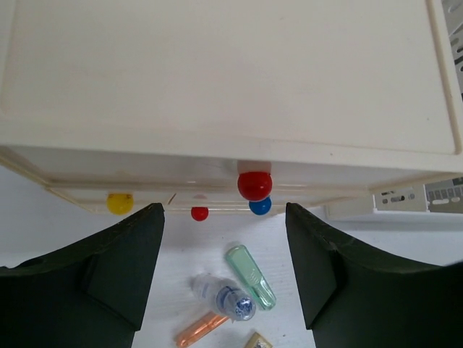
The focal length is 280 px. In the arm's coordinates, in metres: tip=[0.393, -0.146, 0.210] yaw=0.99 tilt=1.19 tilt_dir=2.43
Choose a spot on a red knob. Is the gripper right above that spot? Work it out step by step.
Red knob: at (255, 184)
Spot straight below the gripper: (177, 236)
Error right in the picture ≈ 0.016 m
Error up in the picture ≈ 0.013 m
Picture right, in the arm's axes = (cos(yaw), sin(yaw)) = (cos(0.99), sin(0.99)) = (0.549, 0.836)
Picture up, in the arm's axes = (-sin(yaw), cos(yaw)) = (-0.836, 0.549)
Move = error right × picture right + error up × picture up = 0.016 × (0.549, 0.836) + 0.013 × (-0.836, 0.549) = (-0.002, 0.021) m
Target = tip + move = (0.393, -0.146) + (-0.002, 0.021) = (0.391, -0.125) m
Distance to move = √((-0.002)² + 0.021²) = 0.021 m
Lined up (within 0.02 m)? 0.021 ≥ 0.02, so no
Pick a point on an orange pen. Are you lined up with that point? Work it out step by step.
Orange pen: at (211, 320)
Spot straight below the gripper: (177, 236)
Error right in the picture ≈ 0.039 m
Error up in the picture ≈ -0.090 m
Picture right, in the arm's axes = (cos(yaw), sin(yaw)) = (cos(0.99), sin(0.99)) = (0.549, 0.836)
Picture up, in the arm's axes = (-sin(yaw), cos(yaw)) = (-0.836, 0.549)
Move = error right × picture right + error up × picture up = 0.039 × (0.549, 0.836) + (-0.090) × (-0.836, 0.549) = (0.097, -0.017) m
Target = tip + move = (0.393, -0.146) + (0.097, -0.017) = (0.490, -0.163) m
Distance to move = √(0.097² + (-0.017)²) = 0.098 m
Lined up (within 0.02 m)? 0.098 ≥ 0.02, so no
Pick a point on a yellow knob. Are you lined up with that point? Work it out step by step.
Yellow knob: at (119, 203)
Spot straight below the gripper: (177, 236)
Error right in the picture ≈ -0.056 m
Error up in the picture ≈ 0.013 m
Picture right, in the arm's axes = (cos(yaw), sin(yaw)) = (cos(0.99), sin(0.99)) = (0.549, 0.836)
Picture up, in the arm's axes = (-sin(yaw), cos(yaw)) = (-0.836, 0.549)
Move = error right × picture right + error up × picture up = -0.056 × (0.549, 0.836) + 0.013 × (-0.836, 0.549) = (-0.042, -0.040) m
Target = tip + move = (0.393, -0.146) + (-0.042, -0.040) = (0.351, -0.186) m
Distance to move = √((-0.042)² + (-0.040)²) = 0.058 m
Lined up (within 0.02 m)? 0.058 ≥ 0.02, so no
